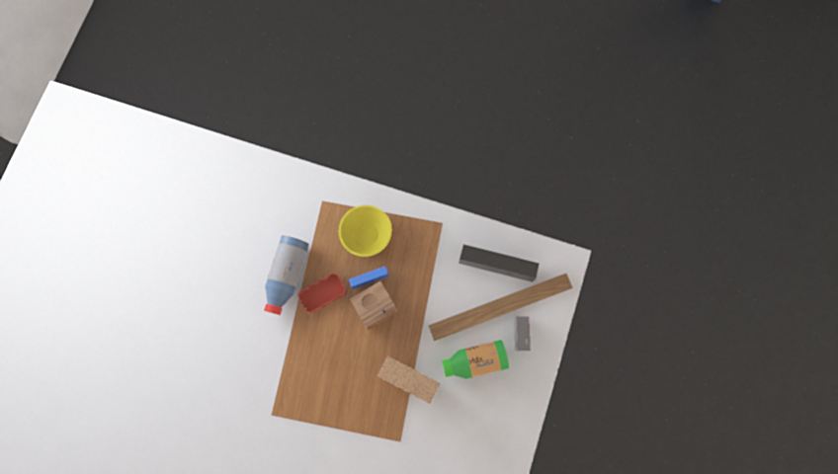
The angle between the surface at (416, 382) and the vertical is 90 degrees.
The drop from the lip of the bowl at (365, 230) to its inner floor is 3 cm.
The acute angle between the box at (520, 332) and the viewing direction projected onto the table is 5 degrees.
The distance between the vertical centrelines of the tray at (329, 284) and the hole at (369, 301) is 9 cm.
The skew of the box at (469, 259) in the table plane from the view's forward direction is 70 degrees.
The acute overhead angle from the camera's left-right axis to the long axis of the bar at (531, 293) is 21 degrees.
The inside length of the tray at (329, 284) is 8 cm.
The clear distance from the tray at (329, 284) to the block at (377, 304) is 2 cm.
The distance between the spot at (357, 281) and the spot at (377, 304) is 5 cm.
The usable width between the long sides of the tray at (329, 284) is 4 cm.
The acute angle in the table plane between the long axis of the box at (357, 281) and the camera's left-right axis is 20 degrees.
